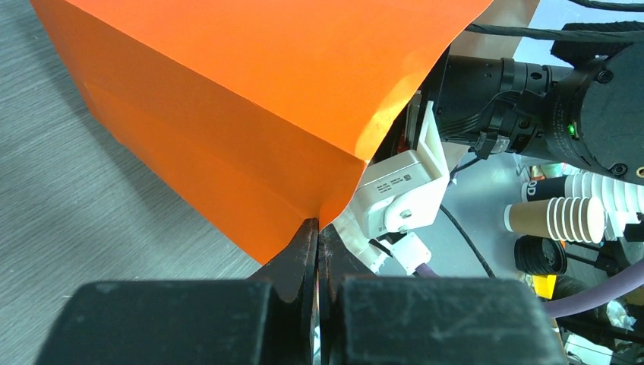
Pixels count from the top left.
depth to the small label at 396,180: 0.17 m
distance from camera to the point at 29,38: 0.27 m
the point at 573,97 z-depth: 0.16 m
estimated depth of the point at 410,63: 0.12 m
